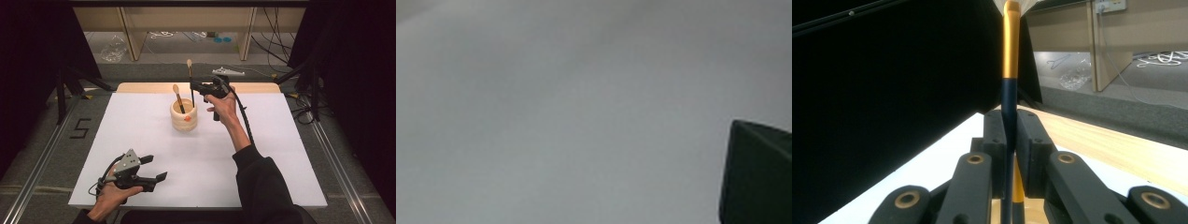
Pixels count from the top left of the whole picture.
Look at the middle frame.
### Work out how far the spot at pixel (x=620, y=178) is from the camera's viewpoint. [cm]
22.0

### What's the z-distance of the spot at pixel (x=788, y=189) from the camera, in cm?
9.0

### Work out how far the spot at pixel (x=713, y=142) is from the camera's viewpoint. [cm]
24.5

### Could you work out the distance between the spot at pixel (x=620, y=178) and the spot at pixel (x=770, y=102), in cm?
10.2

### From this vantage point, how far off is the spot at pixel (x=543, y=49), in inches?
10.9

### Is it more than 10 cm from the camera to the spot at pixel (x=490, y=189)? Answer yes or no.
yes

